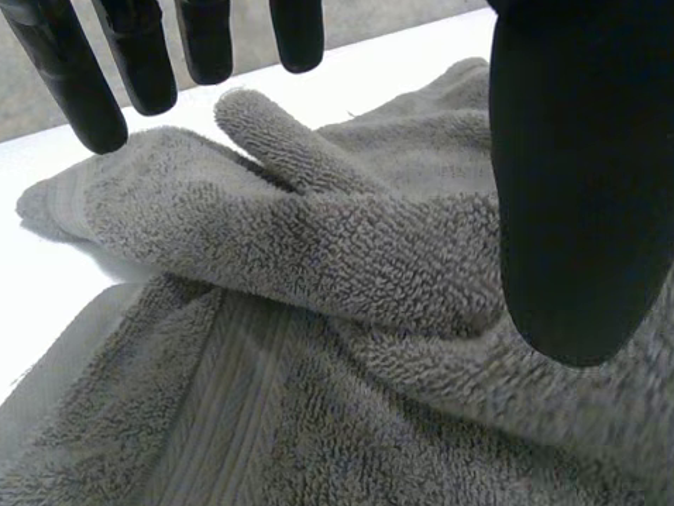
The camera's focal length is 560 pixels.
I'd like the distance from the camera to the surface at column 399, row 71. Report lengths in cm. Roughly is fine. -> about 63 cm
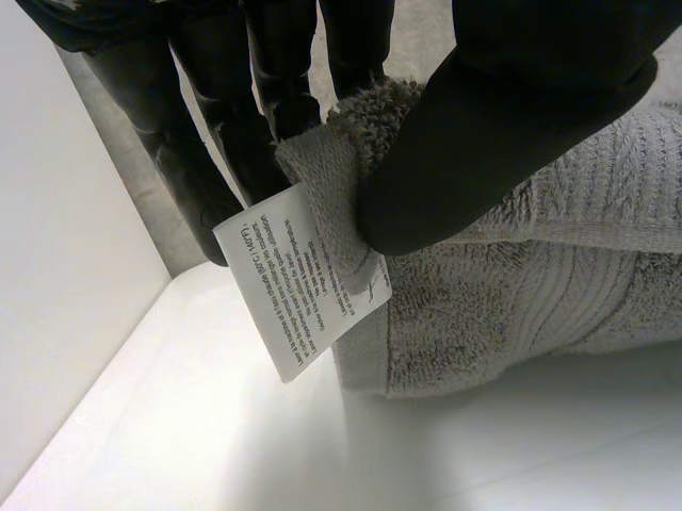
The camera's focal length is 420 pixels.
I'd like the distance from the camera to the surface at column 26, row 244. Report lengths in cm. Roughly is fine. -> about 40 cm
